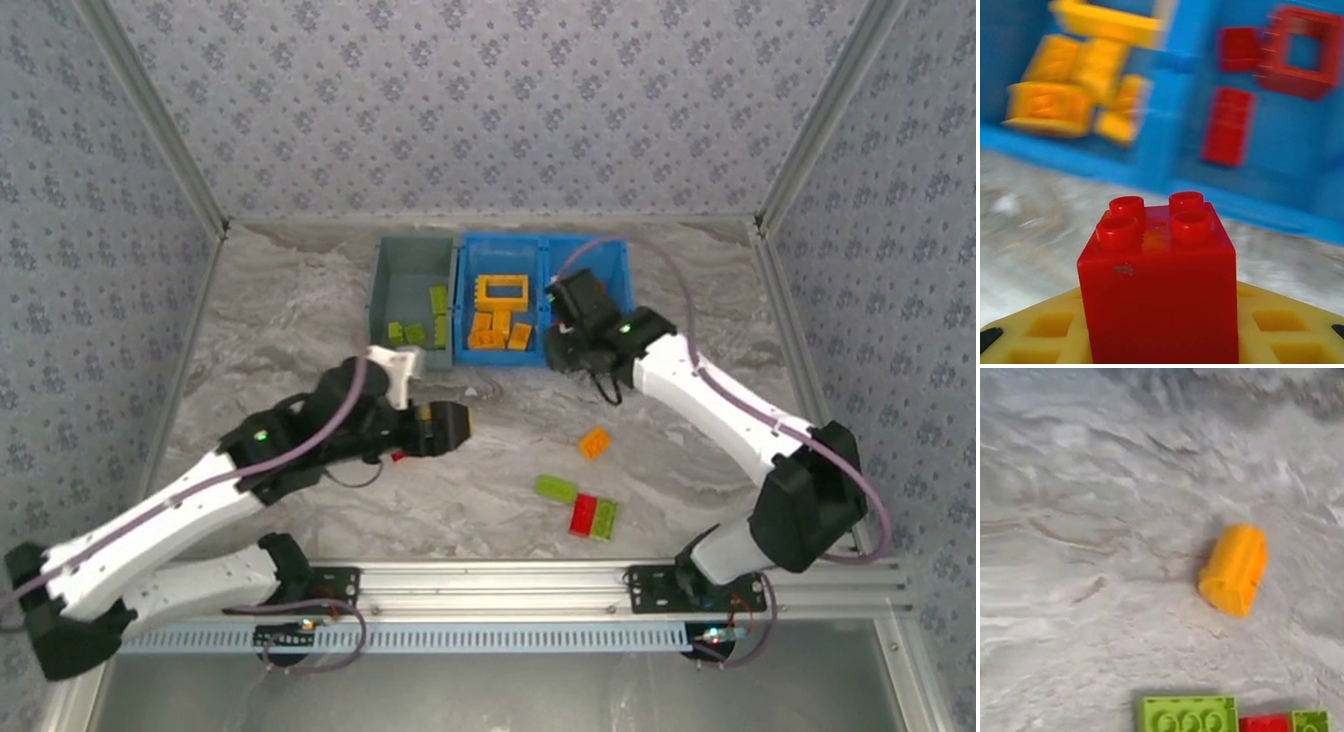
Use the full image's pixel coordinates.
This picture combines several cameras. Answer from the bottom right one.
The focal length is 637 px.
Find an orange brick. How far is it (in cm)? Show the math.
Pixel: (1233, 571)
Endpoints: (1217, 610), (1250, 526)
Apparent size = √((1250 - 1217)² + (610 - 526)²) = 90 px
Physical size ≈ 5.6 cm
Depth = focal length · physical size / apparent size = 637 · 5.6 / 90 = 39.6 cm
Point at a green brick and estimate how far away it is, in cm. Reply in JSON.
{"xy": [1186, 724], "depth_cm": 36.3}
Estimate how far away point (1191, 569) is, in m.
0.399
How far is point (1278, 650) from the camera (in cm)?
42.9
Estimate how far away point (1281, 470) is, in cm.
47.1
